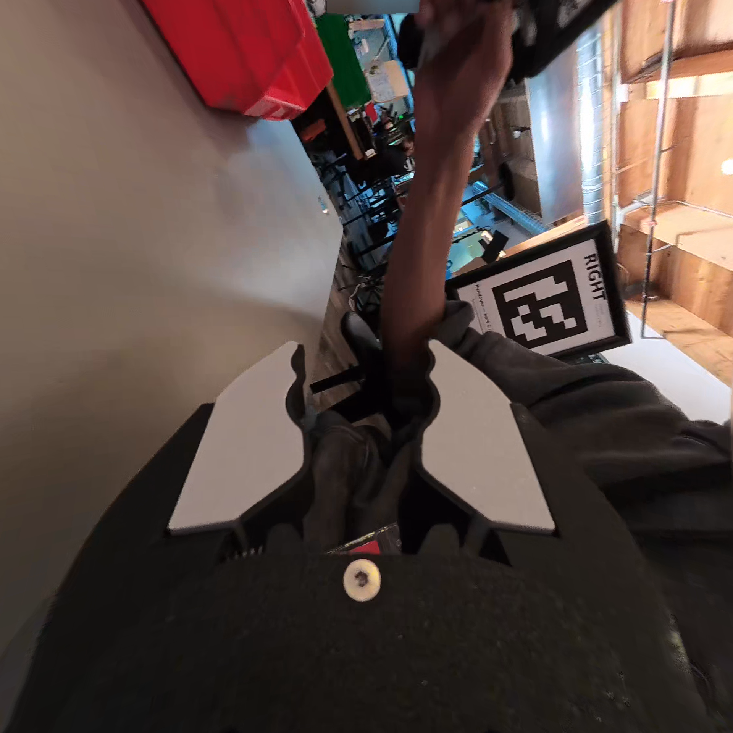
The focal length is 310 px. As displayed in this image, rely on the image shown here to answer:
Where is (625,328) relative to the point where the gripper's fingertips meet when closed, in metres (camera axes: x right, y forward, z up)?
(0.512, 0.464, 0.065)

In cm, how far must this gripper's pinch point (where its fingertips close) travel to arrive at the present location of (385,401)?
35.6

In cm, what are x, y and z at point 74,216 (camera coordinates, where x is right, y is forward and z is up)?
(-12.6, 13.2, 6.5)

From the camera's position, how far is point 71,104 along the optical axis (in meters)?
0.15

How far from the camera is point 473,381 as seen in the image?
0.10 metres

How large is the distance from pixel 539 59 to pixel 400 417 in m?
0.41

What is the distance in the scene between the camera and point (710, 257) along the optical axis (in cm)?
269.4

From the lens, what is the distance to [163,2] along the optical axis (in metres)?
0.23

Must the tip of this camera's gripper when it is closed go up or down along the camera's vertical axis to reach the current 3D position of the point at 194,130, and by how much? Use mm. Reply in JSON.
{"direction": "up", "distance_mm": 177}

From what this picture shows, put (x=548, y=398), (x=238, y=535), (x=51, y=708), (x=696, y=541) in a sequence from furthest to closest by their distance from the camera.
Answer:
(x=548, y=398)
(x=696, y=541)
(x=238, y=535)
(x=51, y=708)

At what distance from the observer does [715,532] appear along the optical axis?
0.750 feet

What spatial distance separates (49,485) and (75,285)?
77mm

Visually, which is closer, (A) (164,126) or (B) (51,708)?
(B) (51,708)

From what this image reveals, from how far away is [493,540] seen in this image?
61 mm

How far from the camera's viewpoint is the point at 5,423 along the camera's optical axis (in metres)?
0.09

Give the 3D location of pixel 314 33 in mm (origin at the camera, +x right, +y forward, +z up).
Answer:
(-63, 375, 405)

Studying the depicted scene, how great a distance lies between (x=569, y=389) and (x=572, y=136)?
175.57 inches

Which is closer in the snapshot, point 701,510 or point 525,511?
point 525,511

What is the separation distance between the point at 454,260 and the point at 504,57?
3.69 m

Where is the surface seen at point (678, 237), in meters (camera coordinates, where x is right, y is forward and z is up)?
(3.046, 3.001, 1.261)

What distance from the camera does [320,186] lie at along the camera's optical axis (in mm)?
579

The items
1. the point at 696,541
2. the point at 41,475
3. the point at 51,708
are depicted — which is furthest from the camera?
the point at 696,541

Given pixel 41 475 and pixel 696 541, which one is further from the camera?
pixel 696 541

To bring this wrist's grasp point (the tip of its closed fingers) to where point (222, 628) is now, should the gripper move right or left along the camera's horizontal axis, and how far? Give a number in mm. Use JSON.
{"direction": "left", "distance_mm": 19}

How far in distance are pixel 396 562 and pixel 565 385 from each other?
0.37m

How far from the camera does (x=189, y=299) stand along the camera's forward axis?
17.7 centimetres

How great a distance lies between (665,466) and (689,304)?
4.98 meters
